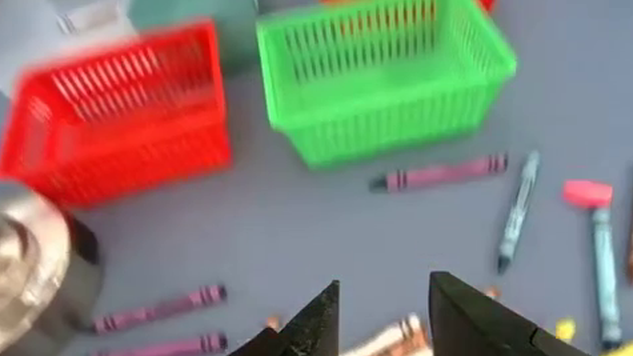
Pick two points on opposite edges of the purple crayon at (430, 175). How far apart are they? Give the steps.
Real size ≈ 9.0 cm
Endpoints: (370, 186), (507, 163)
Size in pixels = √((507 − 370)² + (186 − 163)²) = 139 px
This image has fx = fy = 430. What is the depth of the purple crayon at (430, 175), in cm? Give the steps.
Distance = focal length × real size / size in pixels = 430 × 9.0 / 139 = 27.8 cm
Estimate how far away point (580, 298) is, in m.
0.23
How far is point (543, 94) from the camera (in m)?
0.31
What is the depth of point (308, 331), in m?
0.07
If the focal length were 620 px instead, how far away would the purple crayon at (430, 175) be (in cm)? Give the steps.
Distance = focal length × real size / size in pixels = 620 × 9.0 / 139 = 40.1 cm
